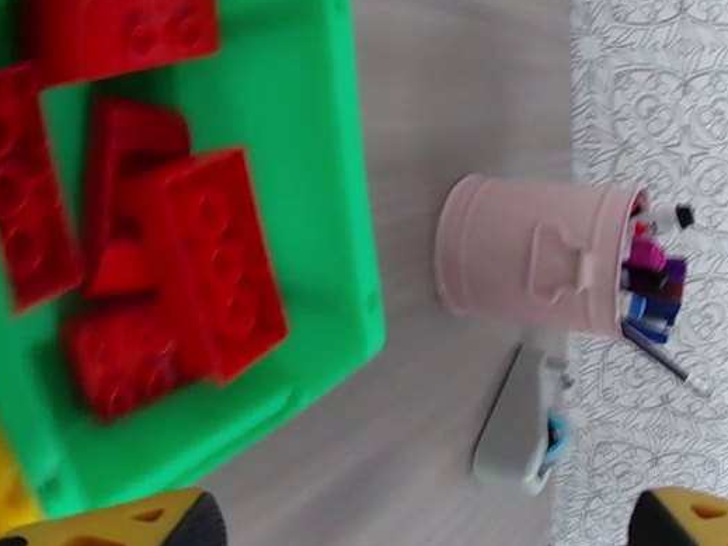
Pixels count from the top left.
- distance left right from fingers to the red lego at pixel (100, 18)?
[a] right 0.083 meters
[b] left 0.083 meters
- [b]
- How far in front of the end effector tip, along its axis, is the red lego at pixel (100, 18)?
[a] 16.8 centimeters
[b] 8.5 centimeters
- [b]
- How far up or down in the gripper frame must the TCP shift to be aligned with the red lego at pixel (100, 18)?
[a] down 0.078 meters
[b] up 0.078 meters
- [b]
